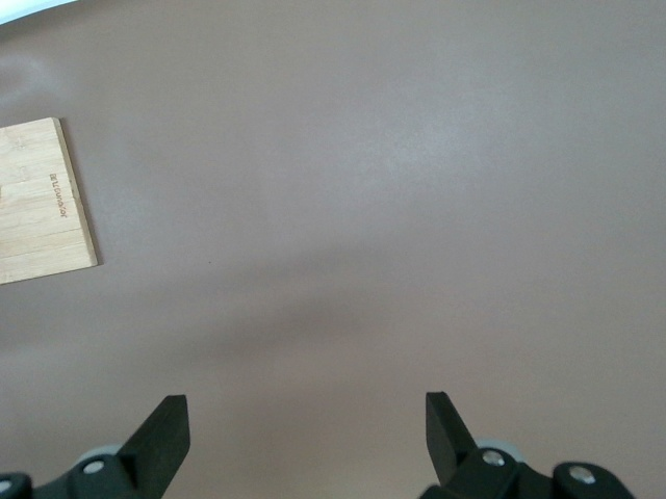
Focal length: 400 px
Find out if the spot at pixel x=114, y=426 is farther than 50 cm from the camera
Yep
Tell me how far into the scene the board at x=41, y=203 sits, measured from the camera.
63.0 cm
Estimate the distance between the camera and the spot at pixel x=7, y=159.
62.5 cm
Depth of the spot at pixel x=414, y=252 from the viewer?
62.2 cm
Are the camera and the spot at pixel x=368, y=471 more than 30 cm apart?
Yep
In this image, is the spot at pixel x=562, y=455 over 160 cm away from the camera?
Nope
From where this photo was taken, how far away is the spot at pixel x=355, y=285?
63.5 cm
